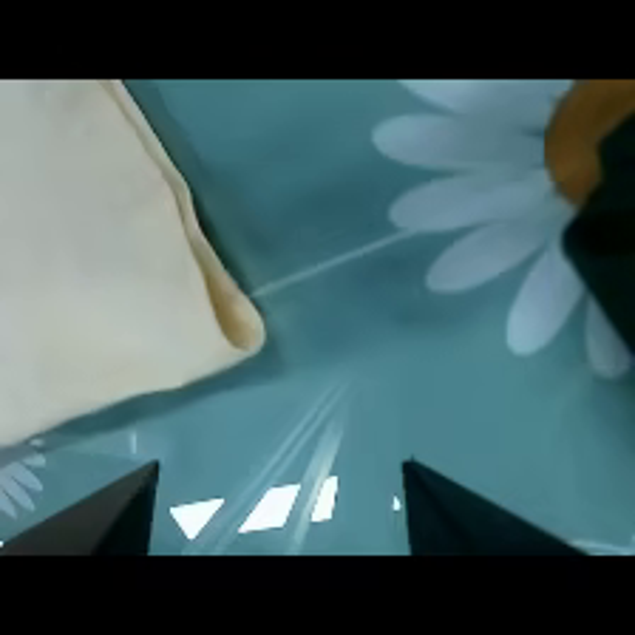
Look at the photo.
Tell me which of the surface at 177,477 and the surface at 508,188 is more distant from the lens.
The surface at 177,477 sits farther back.
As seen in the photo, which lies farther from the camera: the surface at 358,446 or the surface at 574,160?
The farther one is the surface at 358,446.
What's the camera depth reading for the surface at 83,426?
Its depth is about 11.5 inches.
